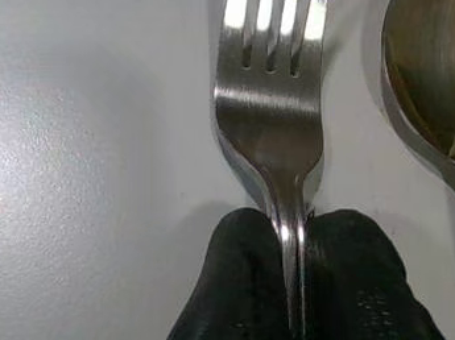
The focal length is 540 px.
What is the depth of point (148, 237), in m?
0.103
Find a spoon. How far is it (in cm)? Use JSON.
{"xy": [454, 54], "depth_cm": 12.7}
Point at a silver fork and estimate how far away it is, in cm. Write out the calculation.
Pixel: (267, 94)
Opposite edges: (218, 131), (322, 136)
Span in the image = √((322 - 218)² + (136 - 131)²) = 104 px
True span ≈ 2.1 cm
Distance from the camera = focal length · true span / span in the image = 540 · 2.1 / 104 = 10.9 cm
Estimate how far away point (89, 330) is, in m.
0.096
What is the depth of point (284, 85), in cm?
11.0
